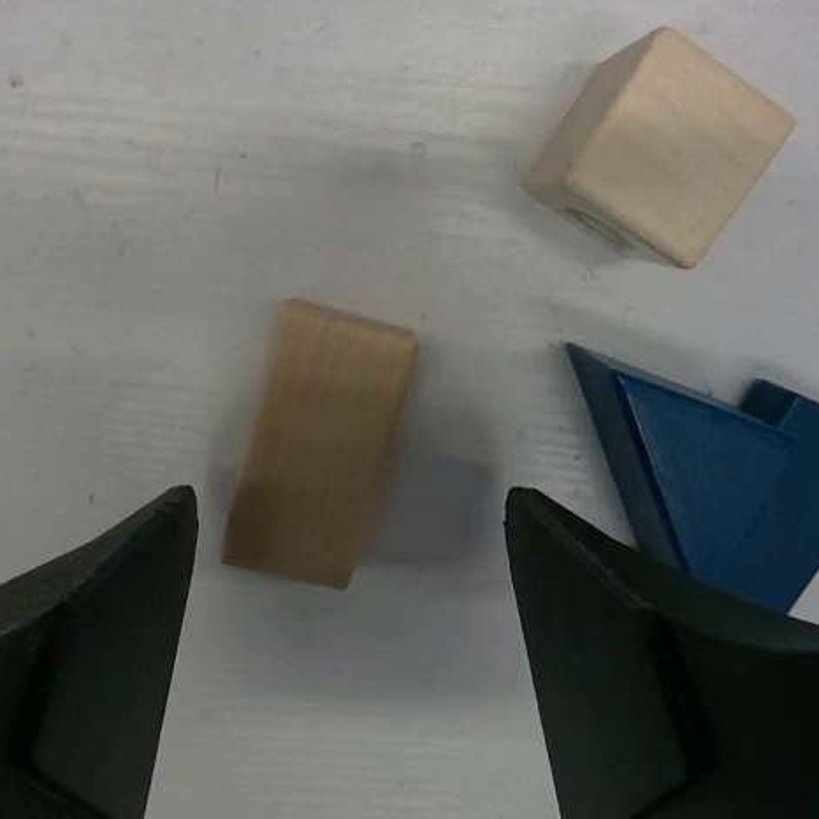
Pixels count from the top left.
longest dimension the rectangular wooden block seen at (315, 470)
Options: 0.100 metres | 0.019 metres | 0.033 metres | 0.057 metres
0.057 metres
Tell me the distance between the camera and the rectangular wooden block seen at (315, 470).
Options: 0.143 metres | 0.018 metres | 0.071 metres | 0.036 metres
0.143 metres
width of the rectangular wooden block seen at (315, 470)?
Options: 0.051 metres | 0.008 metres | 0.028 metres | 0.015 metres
0.028 metres
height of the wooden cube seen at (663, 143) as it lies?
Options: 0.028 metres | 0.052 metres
0.028 metres
